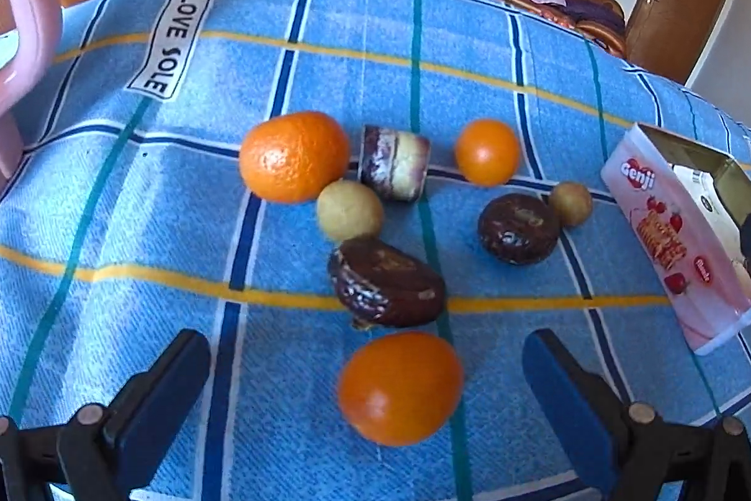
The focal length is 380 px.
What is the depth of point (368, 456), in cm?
10.4
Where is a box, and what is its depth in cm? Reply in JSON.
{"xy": [684, 196], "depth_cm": 16.1}
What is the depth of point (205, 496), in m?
0.084
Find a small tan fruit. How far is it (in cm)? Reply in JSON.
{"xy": [349, 210], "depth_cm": 14.5}
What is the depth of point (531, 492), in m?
0.098
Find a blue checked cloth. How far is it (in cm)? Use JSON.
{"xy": [128, 233], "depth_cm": 13.5}
